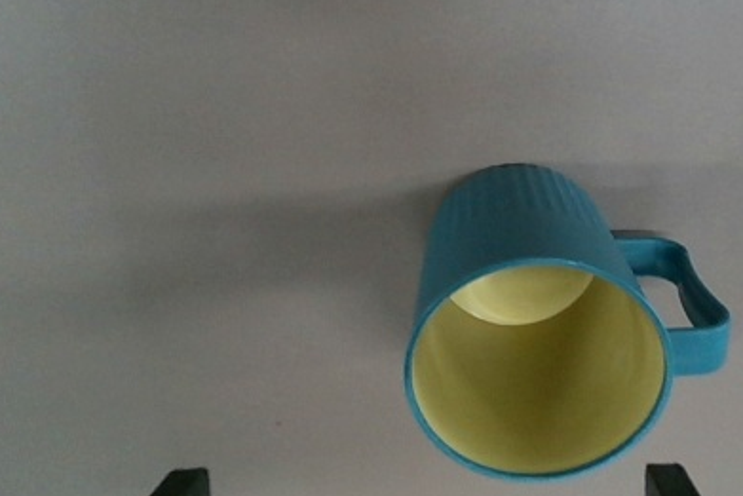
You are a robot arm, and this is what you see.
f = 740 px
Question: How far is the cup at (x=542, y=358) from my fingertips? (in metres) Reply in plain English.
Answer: About 0.141 meters.

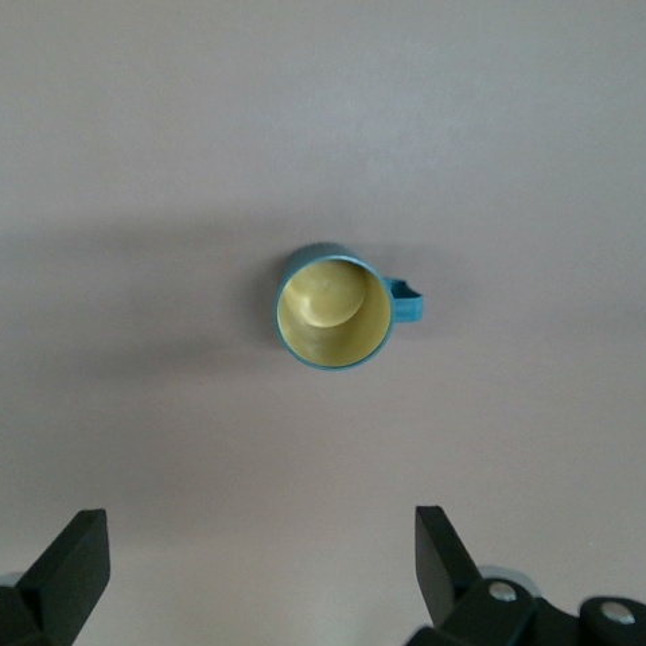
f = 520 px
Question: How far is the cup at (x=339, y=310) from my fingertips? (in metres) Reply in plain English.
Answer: About 0.301 meters.

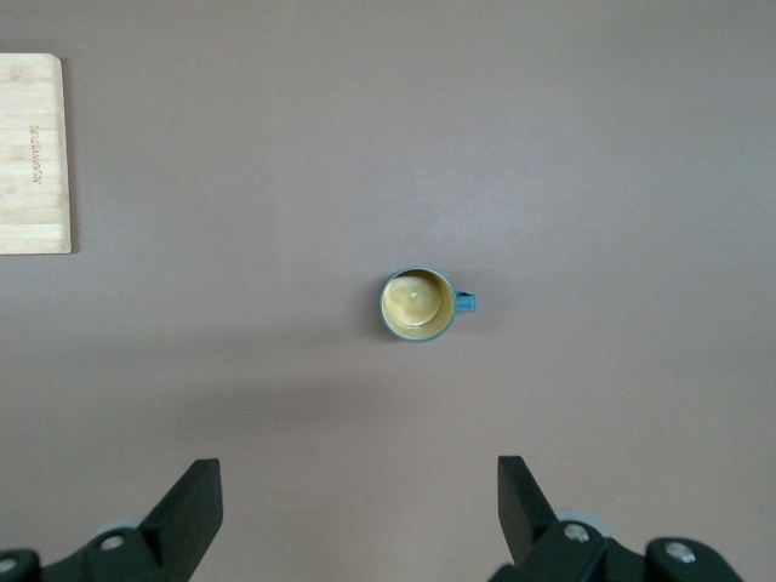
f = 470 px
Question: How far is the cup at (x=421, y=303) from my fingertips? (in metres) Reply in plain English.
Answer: About 0.438 meters.

